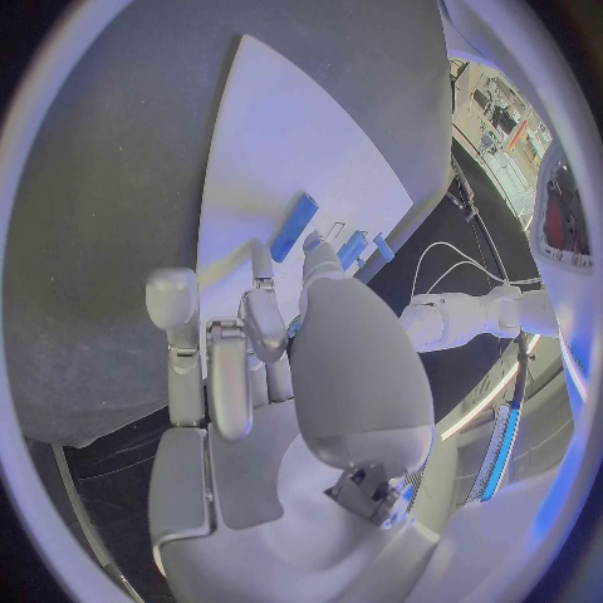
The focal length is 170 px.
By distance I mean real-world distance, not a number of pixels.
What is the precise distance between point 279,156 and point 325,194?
5.9 cm

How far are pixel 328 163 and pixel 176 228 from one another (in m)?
0.109

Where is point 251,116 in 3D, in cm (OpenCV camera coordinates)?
(-2.0, -7.0, 6.0)

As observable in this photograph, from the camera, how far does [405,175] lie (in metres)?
0.185

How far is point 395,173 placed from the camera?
0.168 m

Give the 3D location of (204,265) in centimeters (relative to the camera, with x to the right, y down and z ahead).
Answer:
(-6.7, -2.1, 11.3)

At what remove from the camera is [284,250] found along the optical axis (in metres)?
0.136

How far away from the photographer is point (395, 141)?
12.4 cm

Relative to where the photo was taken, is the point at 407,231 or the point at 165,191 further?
the point at 407,231

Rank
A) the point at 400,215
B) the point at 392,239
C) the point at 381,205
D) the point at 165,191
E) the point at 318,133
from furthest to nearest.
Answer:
the point at 392,239 > the point at 400,215 > the point at 381,205 > the point at 318,133 > the point at 165,191

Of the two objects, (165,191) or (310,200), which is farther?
(310,200)

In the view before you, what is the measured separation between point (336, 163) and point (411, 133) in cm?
11.8

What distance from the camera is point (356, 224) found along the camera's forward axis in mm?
202

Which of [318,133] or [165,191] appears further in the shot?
[318,133]

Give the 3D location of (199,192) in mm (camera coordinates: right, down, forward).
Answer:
(-52, -47, 76)

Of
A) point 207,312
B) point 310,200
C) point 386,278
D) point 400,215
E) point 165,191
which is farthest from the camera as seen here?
point 386,278

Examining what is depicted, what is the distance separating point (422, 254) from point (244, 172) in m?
0.776

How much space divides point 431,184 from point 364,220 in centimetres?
26.4

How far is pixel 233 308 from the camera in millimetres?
182

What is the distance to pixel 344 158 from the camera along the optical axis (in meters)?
0.112

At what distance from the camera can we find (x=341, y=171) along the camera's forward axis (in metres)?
0.121

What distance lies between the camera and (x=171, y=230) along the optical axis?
79 millimetres

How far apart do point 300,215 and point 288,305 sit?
183 mm
